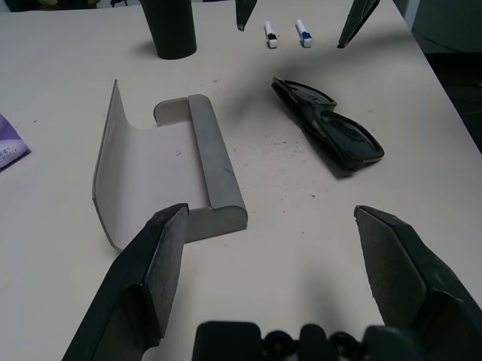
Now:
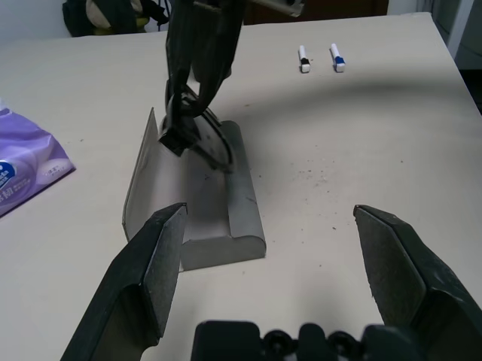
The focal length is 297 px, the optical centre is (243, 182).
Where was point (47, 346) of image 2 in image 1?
[13, 339]
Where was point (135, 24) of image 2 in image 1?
[86, 2]
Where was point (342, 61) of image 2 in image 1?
[309, 36]
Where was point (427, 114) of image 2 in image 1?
[393, 86]
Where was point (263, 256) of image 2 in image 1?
[245, 228]
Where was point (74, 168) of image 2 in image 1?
[28, 151]
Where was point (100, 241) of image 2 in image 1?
[66, 224]
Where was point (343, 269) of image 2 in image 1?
[325, 234]
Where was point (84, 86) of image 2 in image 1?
[33, 64]
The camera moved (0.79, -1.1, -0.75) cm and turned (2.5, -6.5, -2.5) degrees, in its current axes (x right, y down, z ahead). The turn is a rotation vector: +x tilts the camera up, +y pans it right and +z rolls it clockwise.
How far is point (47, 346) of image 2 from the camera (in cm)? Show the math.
In image 1: (13, 339)
Lens distortion: small
Corrected for the turn = (13, 339) rotated by (-2.5, 6.5, 2.5) degrees = (52, 334)
Shift in y = 334 − 346 = -12 px
Pixels from centre = 334 − 182 = 152 px
Depth = (focal length × move down − pixels from centre × move ahead) ÷ shift = (297 × (-1.1) − 152 × (-0.75)) ÷ (-12) = (-326.7 − (-114)) ÷ (-12) = -212.7 ÷ (-12) = 17.7 cm
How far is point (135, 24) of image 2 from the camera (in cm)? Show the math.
In image 1: (86, 2)
Lens distortion: small
Corrected for the turn = (86, 2) rotated by (-2.5, 6.5, 2.5) degrees = (137, 22)
Shift in x = 137 − 135 = 2 px, too small to triangulate
Depth by eye ≈ 152.0 cm
